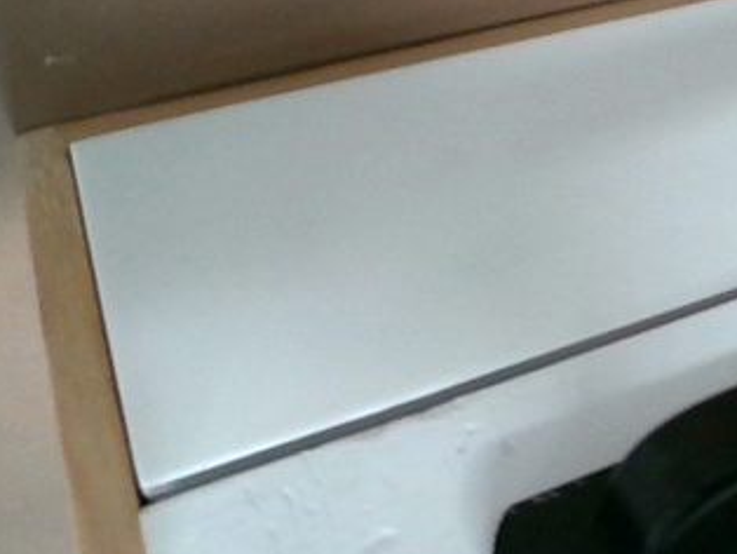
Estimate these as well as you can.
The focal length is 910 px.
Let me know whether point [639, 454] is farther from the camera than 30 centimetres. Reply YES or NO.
NO
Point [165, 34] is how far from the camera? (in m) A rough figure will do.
Its depth is about 0.23 metres.
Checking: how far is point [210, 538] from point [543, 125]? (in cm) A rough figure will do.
Roughly 13 centimetres.
